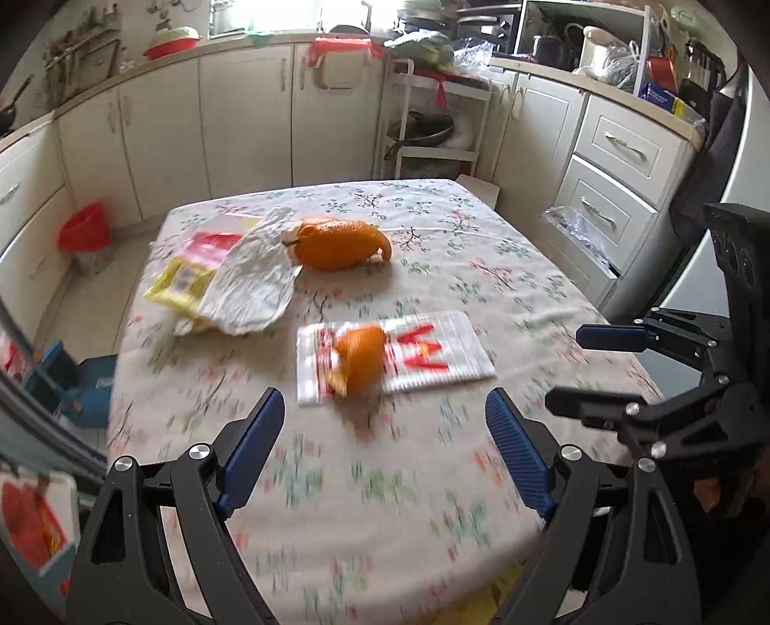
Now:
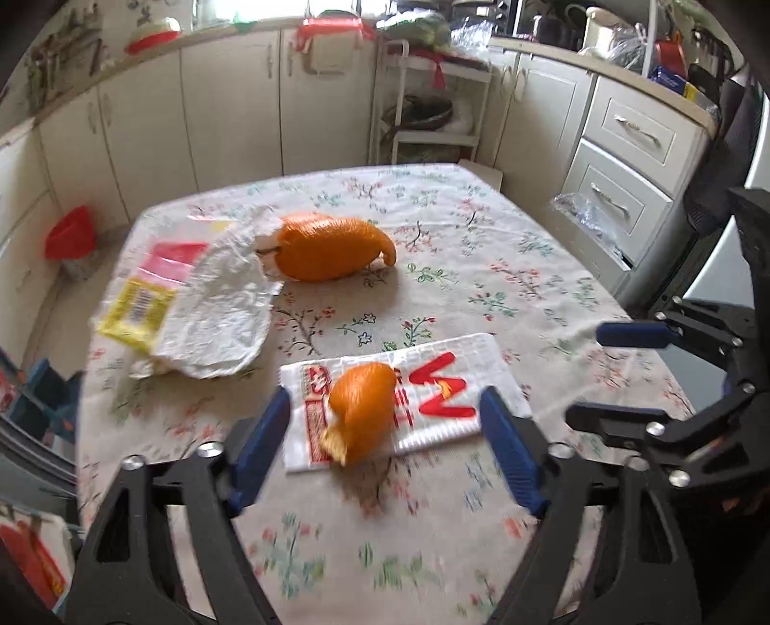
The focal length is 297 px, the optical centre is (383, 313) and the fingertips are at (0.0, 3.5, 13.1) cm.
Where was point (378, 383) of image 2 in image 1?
[372, 341]
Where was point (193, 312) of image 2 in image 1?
[229, 285]
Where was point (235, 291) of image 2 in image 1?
[264, 270]
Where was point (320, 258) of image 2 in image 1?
[331, 251]
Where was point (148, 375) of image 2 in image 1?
[188, 333]
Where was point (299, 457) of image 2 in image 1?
[309, 391]
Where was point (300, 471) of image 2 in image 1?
[309, 403]
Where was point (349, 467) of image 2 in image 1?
[347, 399]
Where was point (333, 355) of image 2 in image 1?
[339, 321]
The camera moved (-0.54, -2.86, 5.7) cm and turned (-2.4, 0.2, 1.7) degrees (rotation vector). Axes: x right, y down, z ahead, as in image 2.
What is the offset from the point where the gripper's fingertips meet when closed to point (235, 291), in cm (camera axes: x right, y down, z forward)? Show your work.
Match in image 1: (264, 270)
Lens distortion: small
With the camera's turn undone = (264, 270) rotated by (2.4, -0.2, -1.7) degrees = (261, 261)
Disparity in y = 261 - 291 = -30 px
Pixels from centre = 261 - 313 = -52 px
Depth = (focal length · move down - pixels from centre · move ahead) / disparity = (297 · (-2.86) - (-52) · 5.7) / (-30) = (-849.42 - (-296.4)) / (-30) = -553.02 / (-30) = 18.4 cm
Right of the camera ≈ -10.1 cm
Down from the camera ≈ -1.5 cm
Offset = (right, down, depth) - fingertips = (-10.1, -1.5, 18.4) - (0.0, 3.5, 13.1) = (-10.1, -5.0, 5.3) cm
Between the fingers? no
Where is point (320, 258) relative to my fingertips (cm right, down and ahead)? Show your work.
Match in image 1: (331, 251)
Lens distortion: small
With the camera's turn undone = (331, 251) rotated by (2.4, -0.2, -1.7) degrees = (327, 239)
Disparity in y = 239 - 258 = -19 px
Pixels from centre = 239 - 313 = -74 px
Depth = (focal length · move down - pixels from centre · move ahead) / disparity = (297 · (-2.86) - (-74) · 5.7) / (-19) = (-849.42 - (-421.8)) / (-19) = -427.62 / (-19) = 22.5 cm
Right of the camera = (x - centre x) · depth / focal length = (320 - 383) · 22.5 / 297 = -4.8 cm
Down from the camera = (y - centre y) · depth / focal length = (258 - 313) · 22.5 / 297 = -4.2 cm
Offset = (right, down, depth) - fingertips = (-4.8, -4.2, 22.5) - (0.0, 3.5, 13.1) = (-4.8, -7.7, 9.4) cm
Between the fingers? no
